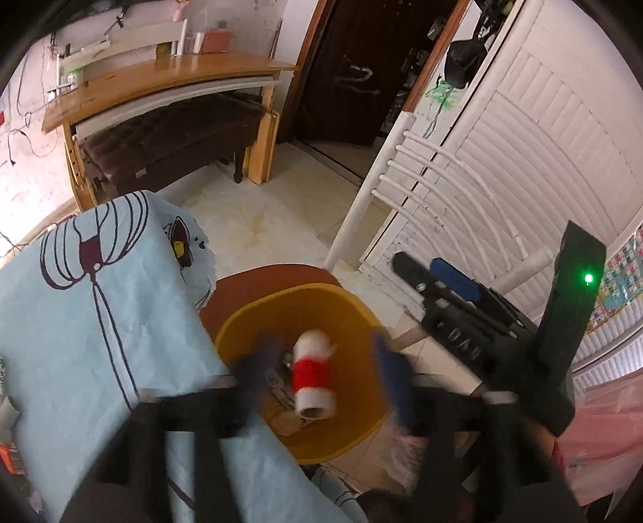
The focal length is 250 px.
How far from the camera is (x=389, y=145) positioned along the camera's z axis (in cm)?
40.8

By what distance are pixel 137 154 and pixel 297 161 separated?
1211 mm

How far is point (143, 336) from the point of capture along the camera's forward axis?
0.452 ft

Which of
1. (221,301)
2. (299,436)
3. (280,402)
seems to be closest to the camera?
(299,436)

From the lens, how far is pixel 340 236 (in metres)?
0.576

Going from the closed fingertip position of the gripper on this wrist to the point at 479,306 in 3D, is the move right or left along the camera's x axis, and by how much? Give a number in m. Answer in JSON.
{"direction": "right", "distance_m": 0.138}

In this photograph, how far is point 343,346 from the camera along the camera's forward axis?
395 millimetres

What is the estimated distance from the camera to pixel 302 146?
1780 mm

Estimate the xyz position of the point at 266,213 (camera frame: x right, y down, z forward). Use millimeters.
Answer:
(-302, -324, 1279)

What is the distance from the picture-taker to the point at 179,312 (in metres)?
0.158

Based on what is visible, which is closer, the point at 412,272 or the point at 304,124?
the point at 412,272

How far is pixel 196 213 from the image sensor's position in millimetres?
1133

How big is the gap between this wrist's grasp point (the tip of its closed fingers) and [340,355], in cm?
30.0

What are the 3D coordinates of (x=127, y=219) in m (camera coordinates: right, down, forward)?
(-0.190, -0.054, 0.182)

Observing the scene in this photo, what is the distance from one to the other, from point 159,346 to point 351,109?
2121 millimetres

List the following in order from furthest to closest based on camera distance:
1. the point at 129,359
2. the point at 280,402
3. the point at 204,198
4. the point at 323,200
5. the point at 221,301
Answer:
1. the point at 323,200
2. the point at 204,198
3. the point at 221,301
4. the point at 280,402
5. the point at 129,359

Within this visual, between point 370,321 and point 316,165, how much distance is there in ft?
5.336

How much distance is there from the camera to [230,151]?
3.497 feet

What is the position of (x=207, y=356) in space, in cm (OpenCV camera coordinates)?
(-7.9, 5.7, 15.0)

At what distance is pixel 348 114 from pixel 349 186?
709 millimetres

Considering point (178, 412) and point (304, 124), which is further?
point (304, 124)

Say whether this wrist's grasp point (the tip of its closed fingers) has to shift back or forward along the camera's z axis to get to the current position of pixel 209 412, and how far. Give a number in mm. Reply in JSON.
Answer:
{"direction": "back", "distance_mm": 72}

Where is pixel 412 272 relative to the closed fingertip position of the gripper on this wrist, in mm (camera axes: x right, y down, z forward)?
(63, -36, 35)

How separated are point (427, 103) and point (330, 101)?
85.5 centimetres

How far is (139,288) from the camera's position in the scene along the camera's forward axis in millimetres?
155

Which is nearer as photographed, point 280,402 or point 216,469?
point 216,469

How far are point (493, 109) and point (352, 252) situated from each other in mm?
966
